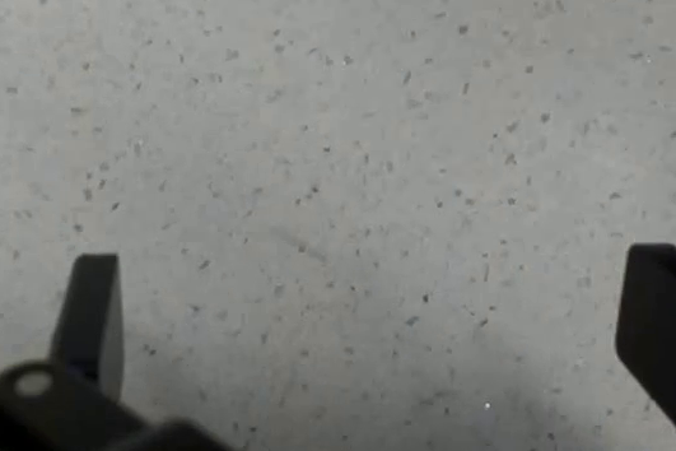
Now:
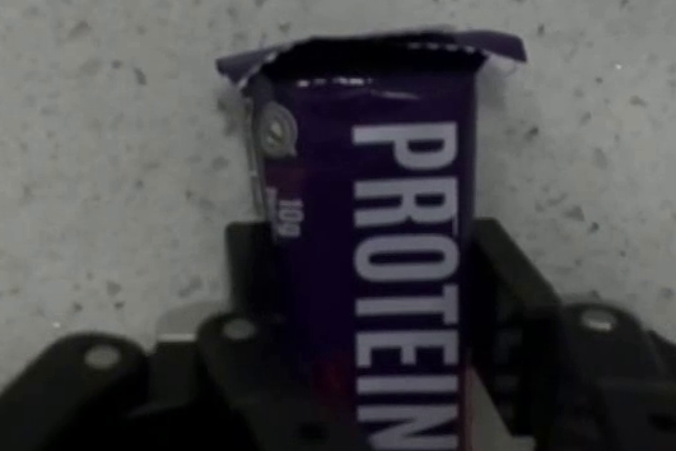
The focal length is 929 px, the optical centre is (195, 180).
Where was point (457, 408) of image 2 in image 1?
out of view
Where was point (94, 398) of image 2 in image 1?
on the gripper
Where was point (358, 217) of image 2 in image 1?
out of view
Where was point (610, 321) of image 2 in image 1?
on the gripper
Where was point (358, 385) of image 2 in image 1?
out of view
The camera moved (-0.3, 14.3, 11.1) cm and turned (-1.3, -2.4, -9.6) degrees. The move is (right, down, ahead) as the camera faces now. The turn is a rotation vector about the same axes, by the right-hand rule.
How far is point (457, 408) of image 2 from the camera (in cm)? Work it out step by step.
In image 1: out of view, so can't triangulate
Depth: about 15.6 cm
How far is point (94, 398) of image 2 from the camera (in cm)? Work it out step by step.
In image 1: it moves with the camera, so can't triangulate
Depth: about 11.1 cm
